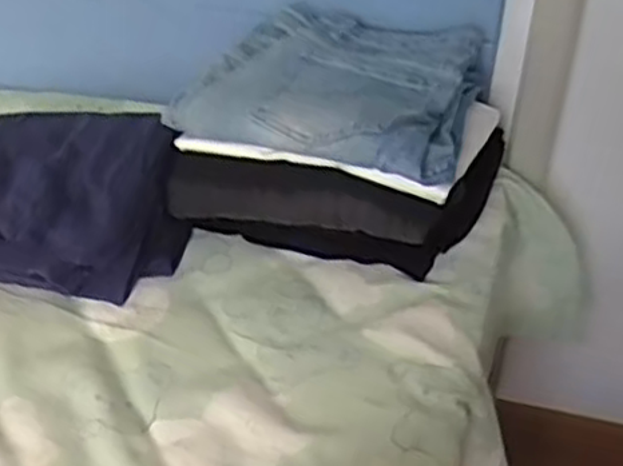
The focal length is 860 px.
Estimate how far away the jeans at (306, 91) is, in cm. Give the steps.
Endpoints: (171, 107), (459, 169)
Actual span: about 30.7 cm
Span in the image = sqrt((459 - 171)^2 + (169 - 107)^2) = 295 px
Depth = focal length * actual span / span in the image = 860 * 30.7 / 295 = 89.5 cm
